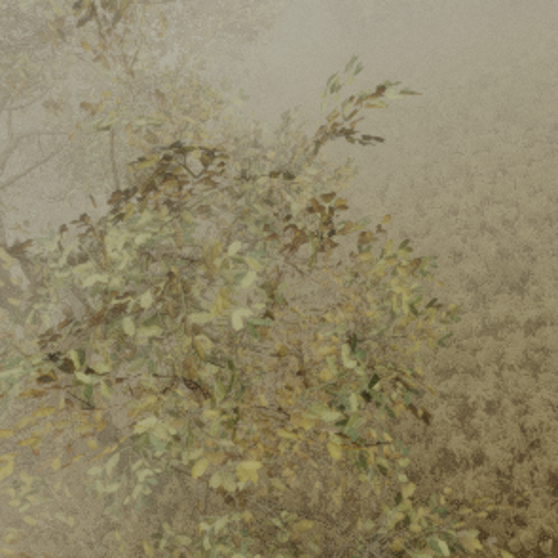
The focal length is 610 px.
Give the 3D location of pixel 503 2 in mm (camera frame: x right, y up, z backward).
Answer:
(9836, 12062, -24898)

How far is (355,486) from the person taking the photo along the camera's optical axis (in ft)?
40.4

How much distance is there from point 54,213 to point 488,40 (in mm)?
18047

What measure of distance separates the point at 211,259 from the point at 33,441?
6.91 ft

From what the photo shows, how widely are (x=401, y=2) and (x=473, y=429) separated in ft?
69.6

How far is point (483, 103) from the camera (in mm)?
20090

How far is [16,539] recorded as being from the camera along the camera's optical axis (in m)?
9.57

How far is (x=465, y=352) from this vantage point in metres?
13.3

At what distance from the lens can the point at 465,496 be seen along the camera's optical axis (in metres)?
11.3

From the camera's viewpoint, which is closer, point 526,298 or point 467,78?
point 526,298

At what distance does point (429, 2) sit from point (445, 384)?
21.9 m

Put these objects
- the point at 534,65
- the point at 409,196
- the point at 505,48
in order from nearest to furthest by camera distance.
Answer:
the point at 409,196 → the point at 534,65 → the point at 505,48

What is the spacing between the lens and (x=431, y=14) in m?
26.5

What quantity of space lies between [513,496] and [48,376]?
31.3 feet

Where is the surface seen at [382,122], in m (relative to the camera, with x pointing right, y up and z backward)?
(3.69, 5.66, -21.06)

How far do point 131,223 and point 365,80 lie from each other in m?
19.9

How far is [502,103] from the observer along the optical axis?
1946 centimetres

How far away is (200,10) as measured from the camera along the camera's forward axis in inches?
648

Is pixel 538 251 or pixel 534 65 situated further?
pixel 534 65

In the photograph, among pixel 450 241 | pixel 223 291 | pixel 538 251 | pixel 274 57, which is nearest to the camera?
pixel 223 291

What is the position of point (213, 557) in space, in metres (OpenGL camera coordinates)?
(-0.81, -3.26, -8.21)

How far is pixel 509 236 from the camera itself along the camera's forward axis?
15.2 metres

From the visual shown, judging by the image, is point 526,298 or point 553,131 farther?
point 553,131
